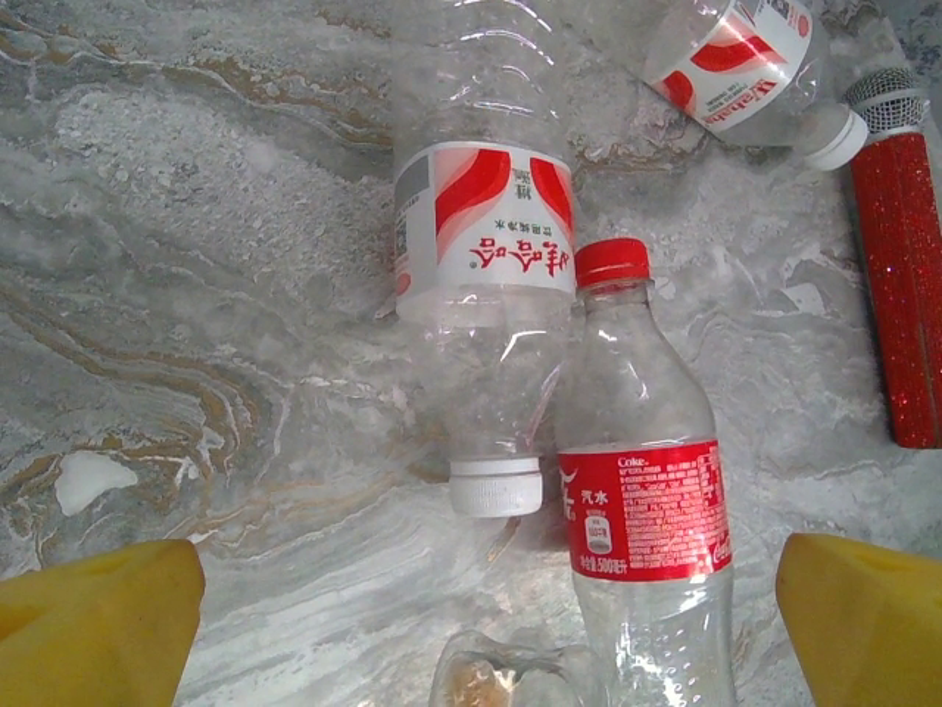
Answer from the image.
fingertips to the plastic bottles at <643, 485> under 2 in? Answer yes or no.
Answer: No.
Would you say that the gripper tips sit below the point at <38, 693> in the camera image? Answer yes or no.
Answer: No.
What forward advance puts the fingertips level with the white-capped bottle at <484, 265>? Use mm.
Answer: Around 106 mm to go.
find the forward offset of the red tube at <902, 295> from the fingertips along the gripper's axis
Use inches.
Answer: Around 10.0 in to go.
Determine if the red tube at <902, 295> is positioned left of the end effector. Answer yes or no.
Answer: No.
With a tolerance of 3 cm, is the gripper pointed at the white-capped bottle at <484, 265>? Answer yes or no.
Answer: Yes.
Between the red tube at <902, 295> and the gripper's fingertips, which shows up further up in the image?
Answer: In the image, the red tube at <902, 295> appears further up.
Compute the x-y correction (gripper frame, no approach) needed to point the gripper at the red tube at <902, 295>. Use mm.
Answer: To center the red tube at <902, 295> on the tool axis, the gripper moves 248 mm right and 43 mm down.
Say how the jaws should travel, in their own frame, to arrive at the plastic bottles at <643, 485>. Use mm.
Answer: You'd move 55 mm right, 56 mm down and 94 mm forward.
